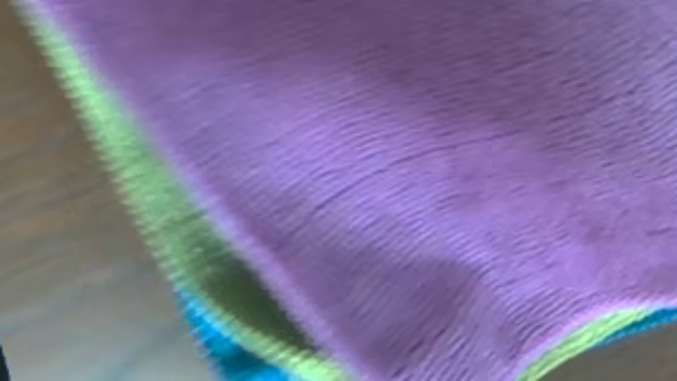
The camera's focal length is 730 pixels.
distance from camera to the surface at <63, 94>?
Approx. 18.0 cm.

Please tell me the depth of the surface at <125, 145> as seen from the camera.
Approx. 16.2 cm.

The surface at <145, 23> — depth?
Approx. 14.1 cm.

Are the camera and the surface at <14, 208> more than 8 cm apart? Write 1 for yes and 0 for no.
1

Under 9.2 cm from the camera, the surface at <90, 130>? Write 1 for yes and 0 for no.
0

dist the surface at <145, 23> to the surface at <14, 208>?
Approx. 7.1 cm.

